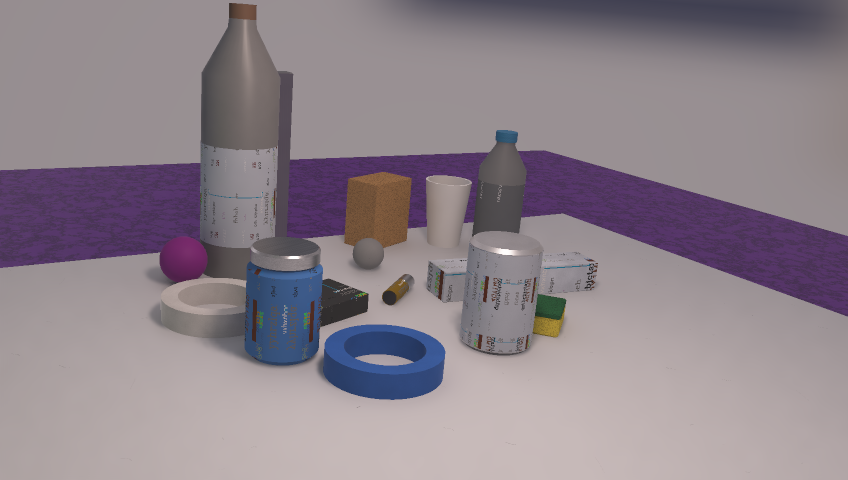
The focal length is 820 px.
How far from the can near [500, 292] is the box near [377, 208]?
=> It comes to 13.7 in.
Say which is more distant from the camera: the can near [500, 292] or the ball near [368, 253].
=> the ball
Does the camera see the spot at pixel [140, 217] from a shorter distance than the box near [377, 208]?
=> no
